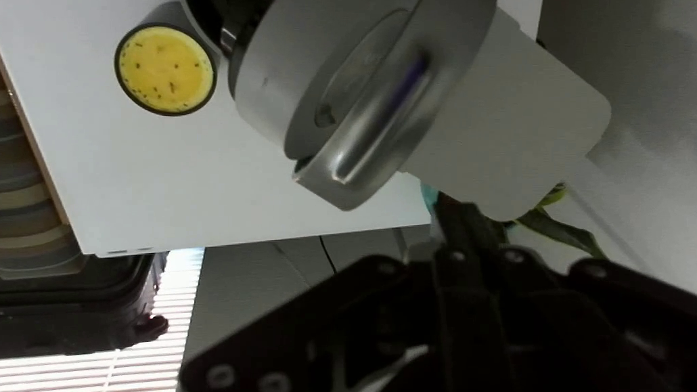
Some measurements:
Q1. How far is the lid near [335, 22] from me, looking through this camera, in cm?
A1. 16.6

Q2. What's the 3D distance the spot at pixel [635, 162] to the lid near [335, 22], in cm?
A2. 77.1

Q3. Say which is nearer to the lens: the spot at pixel [209, 133] or the spot at pixel [186, 311].
A3. spot at pixel [209, 133]

Q4. Which is further into the scene, the spot at pixel [635, 162] or the spot at pixel [533, 17]?
A4. spot at pixel [635, 162]

Q5. I want to know how far the spot at pixel [68, 11] is from the camera. (Unit: cm)
A5. 52.1

